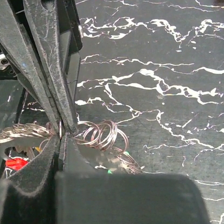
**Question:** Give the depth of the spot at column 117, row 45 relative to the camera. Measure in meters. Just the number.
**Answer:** 0.398

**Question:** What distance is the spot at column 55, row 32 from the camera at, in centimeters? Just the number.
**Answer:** 13.2

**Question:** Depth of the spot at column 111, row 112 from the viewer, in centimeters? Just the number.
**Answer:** 34.2

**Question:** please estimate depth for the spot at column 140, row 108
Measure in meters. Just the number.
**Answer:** 0.343

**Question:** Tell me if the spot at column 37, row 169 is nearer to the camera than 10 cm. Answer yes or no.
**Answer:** Yes

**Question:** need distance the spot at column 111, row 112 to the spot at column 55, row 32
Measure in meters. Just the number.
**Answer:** 0.217

